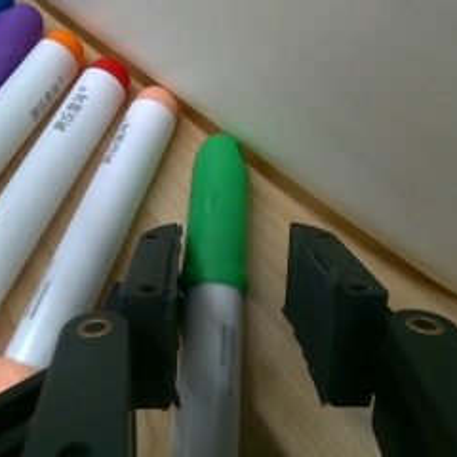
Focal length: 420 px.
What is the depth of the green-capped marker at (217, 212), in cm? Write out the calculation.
Physical size ~ 1.4 cm
Edge pixels: (189, 212), (248, 214)
Size in pixels = sqrt((248 - 189)**2 + (214 - 212)**2) = 59 px
Distance = focal length * physical size / size in pixels = 420 * 1.4 / 59 = 10.0 cm
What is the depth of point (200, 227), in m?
0.092
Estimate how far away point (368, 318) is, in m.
0.067
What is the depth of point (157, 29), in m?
0.115
